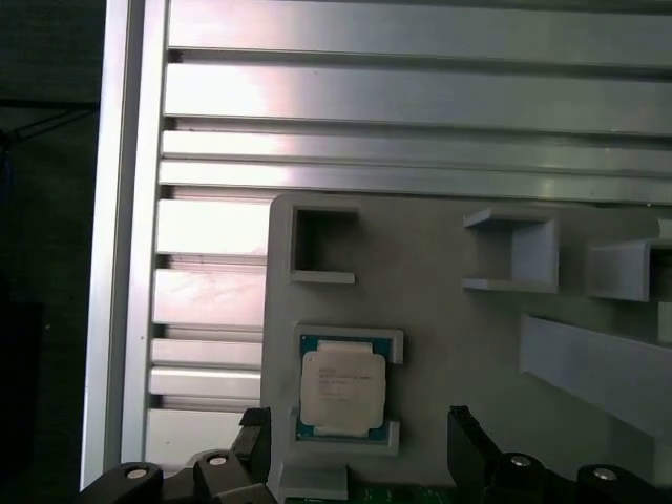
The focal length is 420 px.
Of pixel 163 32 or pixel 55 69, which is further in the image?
pixel 55 69

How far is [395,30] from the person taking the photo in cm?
24.1

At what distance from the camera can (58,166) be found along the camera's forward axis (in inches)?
43.51

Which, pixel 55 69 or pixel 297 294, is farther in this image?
pixel 55 69

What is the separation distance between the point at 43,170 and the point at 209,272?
45.00 inches

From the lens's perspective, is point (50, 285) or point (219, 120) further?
point (50, 285)

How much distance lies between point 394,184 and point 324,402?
12.5cm

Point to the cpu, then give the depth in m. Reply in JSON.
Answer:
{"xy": [340, 382], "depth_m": 0.213}

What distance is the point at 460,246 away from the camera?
230 mm

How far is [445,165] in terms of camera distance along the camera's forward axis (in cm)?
23.9

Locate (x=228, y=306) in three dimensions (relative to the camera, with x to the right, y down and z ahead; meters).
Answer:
(-0.060, 0.028, 0.237)

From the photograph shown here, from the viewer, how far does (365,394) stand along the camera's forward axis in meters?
0.214

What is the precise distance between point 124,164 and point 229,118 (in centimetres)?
6.6

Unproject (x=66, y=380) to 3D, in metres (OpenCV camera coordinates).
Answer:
(-0.697, 0.324, 1.075)

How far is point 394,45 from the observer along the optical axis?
24.0cm

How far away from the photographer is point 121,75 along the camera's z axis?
239mm

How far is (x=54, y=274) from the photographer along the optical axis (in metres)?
1.092

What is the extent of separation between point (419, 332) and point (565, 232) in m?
0.098
